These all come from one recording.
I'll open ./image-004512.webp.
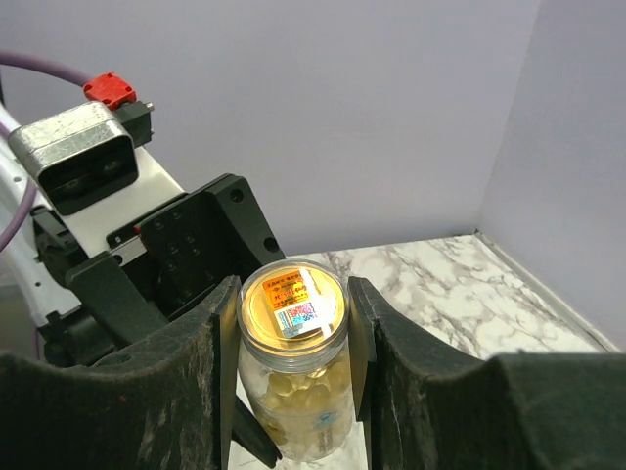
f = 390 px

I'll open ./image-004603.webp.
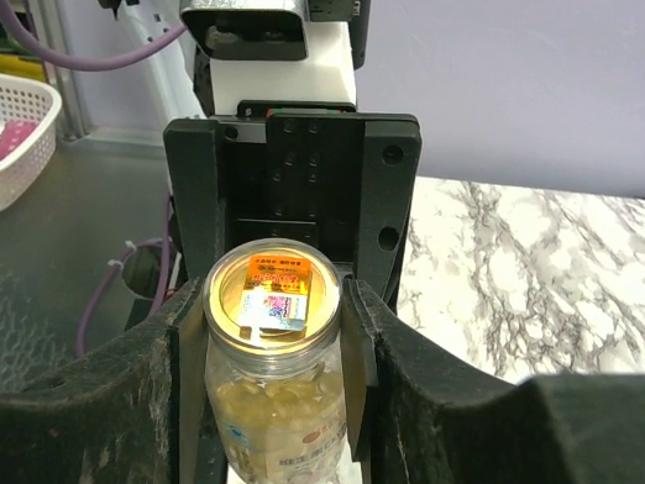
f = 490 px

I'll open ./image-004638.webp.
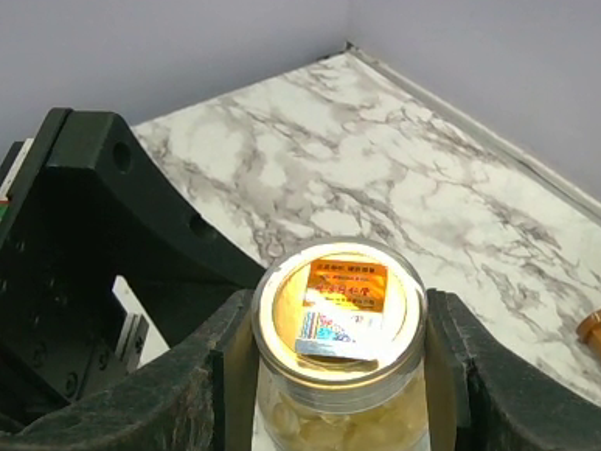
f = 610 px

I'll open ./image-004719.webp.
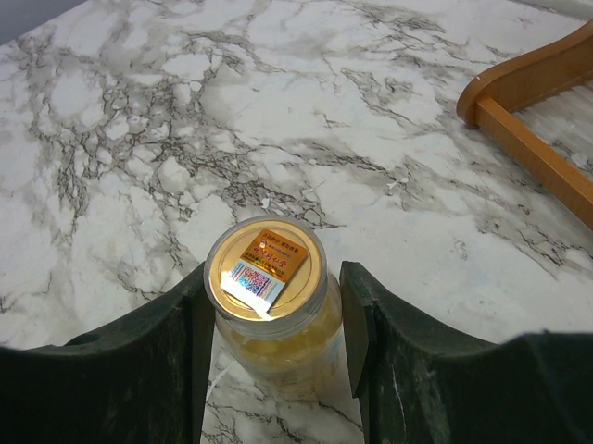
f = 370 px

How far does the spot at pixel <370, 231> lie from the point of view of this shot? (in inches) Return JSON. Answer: {"answer_in": 8.9}
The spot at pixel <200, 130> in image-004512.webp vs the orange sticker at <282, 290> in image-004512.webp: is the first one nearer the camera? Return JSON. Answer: {"answer": false}
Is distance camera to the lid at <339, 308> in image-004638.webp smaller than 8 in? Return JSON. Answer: {"answer": true}
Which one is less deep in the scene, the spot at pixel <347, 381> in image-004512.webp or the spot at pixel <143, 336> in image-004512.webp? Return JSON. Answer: {"answer": "spot at pixel <347, 381> in image-004512.webp"}
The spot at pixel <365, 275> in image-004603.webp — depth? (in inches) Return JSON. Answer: {"answer_in": 7.6}
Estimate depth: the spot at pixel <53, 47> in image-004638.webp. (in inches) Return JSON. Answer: {"answer_in": 26.5}
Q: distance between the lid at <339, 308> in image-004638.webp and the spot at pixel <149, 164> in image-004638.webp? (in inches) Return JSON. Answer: {"answer_in": 2.7}
